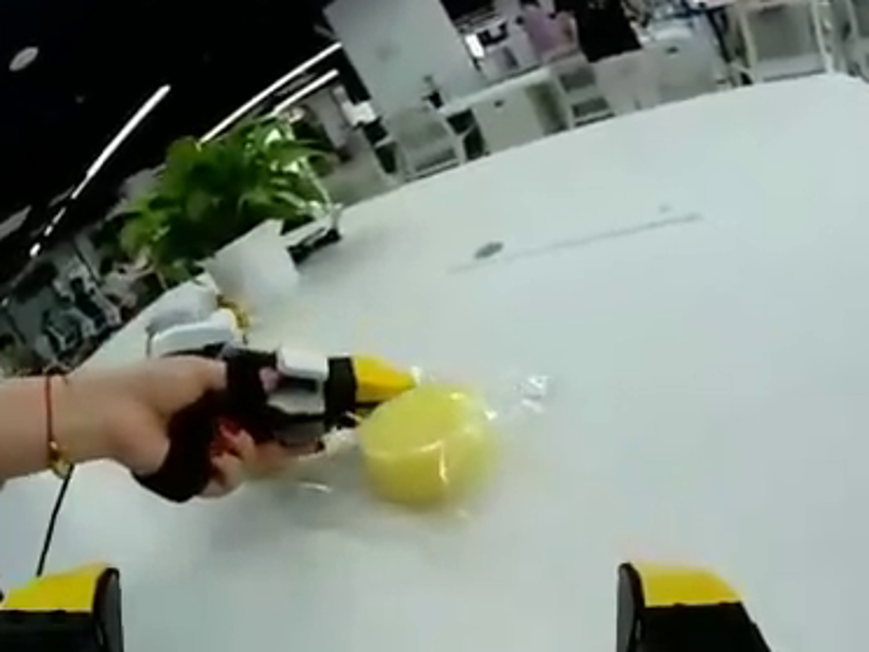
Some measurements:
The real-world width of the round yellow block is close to 3.0 inches.
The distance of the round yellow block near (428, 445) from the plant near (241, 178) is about 25.4 inches.
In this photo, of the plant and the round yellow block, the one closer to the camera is the round yellow block.
